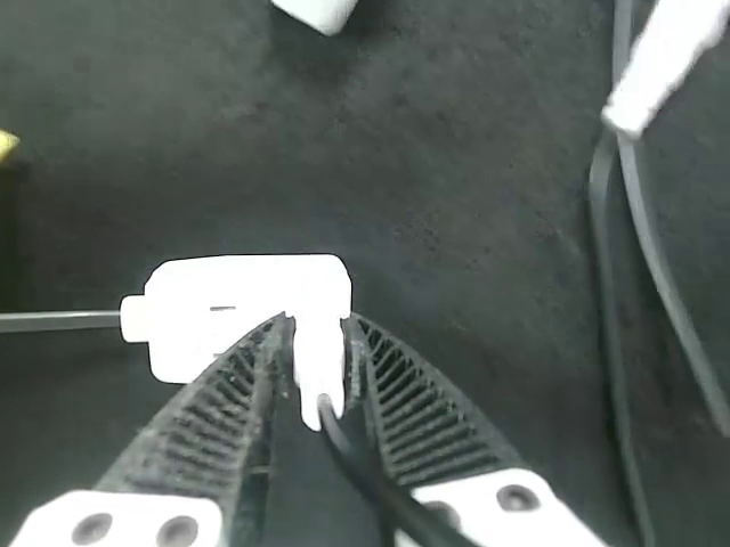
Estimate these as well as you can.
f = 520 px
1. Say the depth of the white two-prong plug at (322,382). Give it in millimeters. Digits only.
119
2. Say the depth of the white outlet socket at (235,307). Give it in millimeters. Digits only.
129
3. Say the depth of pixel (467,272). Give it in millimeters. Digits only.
144
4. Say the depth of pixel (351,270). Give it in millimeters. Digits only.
143
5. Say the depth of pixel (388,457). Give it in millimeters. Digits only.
87
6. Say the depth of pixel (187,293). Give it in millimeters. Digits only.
127
